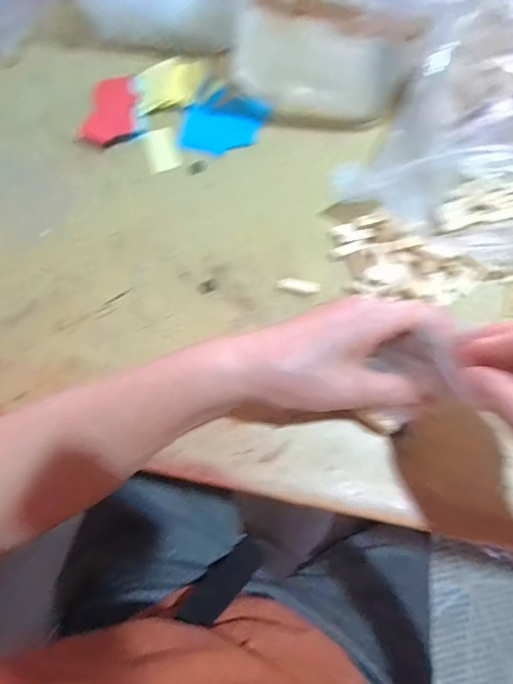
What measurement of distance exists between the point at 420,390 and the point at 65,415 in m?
0.213

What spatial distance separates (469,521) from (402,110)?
0.331 m

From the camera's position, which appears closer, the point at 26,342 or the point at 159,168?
the point at 26,342

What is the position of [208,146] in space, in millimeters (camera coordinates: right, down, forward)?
(-44, -179, 403)

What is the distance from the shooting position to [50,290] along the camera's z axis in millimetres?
358

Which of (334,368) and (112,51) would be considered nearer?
(334,368)

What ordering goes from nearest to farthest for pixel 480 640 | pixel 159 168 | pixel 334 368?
pixel 334 368 → pixel 159 168 → pixel 480 640

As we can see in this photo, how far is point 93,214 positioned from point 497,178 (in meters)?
0.350

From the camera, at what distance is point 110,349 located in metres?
0.342

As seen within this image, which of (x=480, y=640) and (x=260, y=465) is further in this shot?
(x=480, y=640)

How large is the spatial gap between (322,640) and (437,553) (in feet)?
2.372

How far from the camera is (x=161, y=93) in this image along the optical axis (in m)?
0.414

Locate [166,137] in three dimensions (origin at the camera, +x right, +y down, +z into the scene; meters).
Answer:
(-0.082, -0.187, 0.405)

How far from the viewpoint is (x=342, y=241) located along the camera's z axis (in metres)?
0.365

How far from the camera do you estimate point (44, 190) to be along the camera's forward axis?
0.383 meters

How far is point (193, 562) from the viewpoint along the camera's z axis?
443 millimetres

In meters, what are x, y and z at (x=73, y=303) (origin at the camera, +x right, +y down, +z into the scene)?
(-0.147, -0.031, 0.354)

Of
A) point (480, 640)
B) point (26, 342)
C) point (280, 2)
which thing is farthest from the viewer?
point (480, 640)

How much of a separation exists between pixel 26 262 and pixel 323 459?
28.4 cm

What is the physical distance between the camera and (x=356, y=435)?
318mm

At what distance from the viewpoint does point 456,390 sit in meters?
0.242

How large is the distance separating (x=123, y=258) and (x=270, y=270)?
0.124 metres

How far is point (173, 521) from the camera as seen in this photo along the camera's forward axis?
46.7 cm
